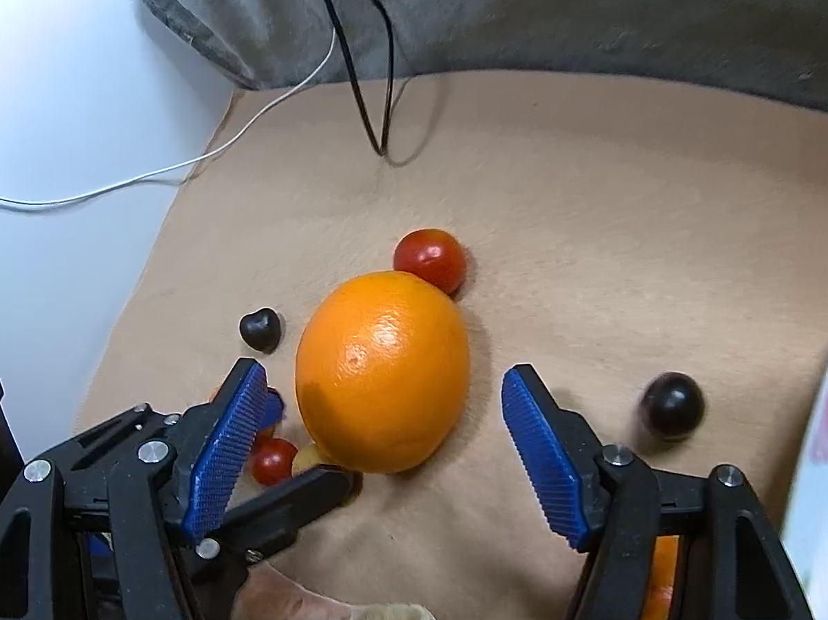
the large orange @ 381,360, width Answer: 2.3 inches
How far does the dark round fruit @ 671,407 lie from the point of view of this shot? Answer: 4.0 inches
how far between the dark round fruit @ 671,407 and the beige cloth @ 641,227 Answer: 3.0 inches
